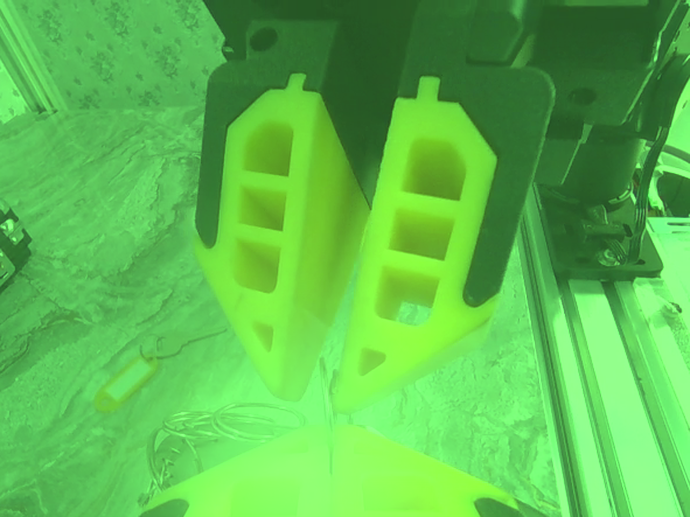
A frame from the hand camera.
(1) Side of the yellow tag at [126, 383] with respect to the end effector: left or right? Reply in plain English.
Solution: Left!
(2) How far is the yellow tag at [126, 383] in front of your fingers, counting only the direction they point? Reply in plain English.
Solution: Estimated 0.178 metres.
